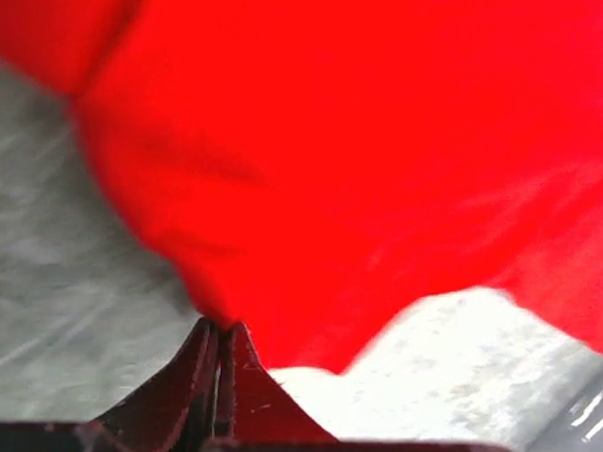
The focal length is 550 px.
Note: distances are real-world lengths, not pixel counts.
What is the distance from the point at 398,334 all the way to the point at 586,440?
49.3 centimetres

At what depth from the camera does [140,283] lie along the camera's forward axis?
13.7cm

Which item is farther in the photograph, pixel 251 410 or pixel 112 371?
pixel 112 371

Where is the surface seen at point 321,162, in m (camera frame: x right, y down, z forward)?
(0.005, -0.017, 0.150)

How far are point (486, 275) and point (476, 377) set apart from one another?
0.441ft

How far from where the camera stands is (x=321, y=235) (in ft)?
0.55

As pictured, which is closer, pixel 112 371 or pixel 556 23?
pixel 112 371

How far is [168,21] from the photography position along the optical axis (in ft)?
0.34

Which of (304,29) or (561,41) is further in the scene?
(561,41)

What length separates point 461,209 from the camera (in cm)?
20.3

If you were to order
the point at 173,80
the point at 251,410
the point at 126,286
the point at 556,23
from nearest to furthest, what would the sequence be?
the point at 251,410
the point at 173,80
the point at 126,286
the point at 556,23

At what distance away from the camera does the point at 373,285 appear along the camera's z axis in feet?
0.66

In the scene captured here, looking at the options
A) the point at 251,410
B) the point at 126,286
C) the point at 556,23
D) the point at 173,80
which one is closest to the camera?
the point at 251,410

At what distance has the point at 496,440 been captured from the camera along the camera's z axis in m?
0.52

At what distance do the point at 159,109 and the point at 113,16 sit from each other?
2.1 centimetres

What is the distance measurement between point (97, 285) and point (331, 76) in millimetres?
76

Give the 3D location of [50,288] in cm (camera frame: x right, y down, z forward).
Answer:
(-5.8, 1.4, 12.1)

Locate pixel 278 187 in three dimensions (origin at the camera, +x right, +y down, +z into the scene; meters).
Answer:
(-0.006, -0.010, 0.145)

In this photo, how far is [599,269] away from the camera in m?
0.36

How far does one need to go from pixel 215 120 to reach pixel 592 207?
22.8 cm

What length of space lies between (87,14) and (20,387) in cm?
9.3

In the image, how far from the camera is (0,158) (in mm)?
98

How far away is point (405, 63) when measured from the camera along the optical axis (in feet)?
0.49
